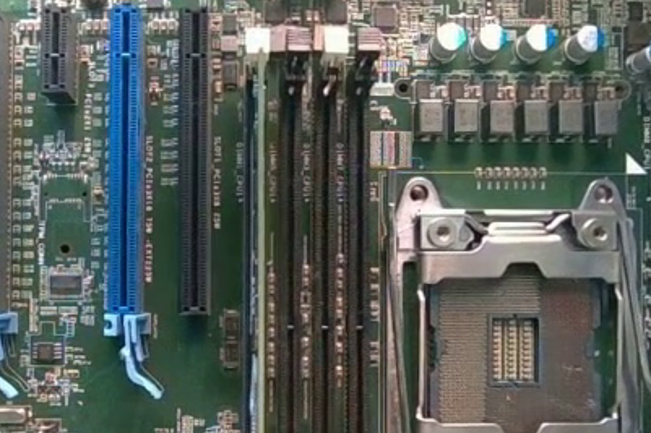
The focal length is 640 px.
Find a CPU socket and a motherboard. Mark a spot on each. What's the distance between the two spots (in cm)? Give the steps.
CPU socket: pixel (513, 326), depth ≈ 19.1 cm
Motherboard: pixel (171, 221), depth ≈ 19.5 cm
Offset across the image ≈ 10.8 cm
Depth offset = 19.5 - 19.1 = 0.4 cm
Straight-line distance = √(offset across the image² + depth offset²) = √(10.8² + 0.4²) = 10.8 cm
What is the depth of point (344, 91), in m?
0.19
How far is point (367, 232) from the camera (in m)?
0.19
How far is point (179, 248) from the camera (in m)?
0.19
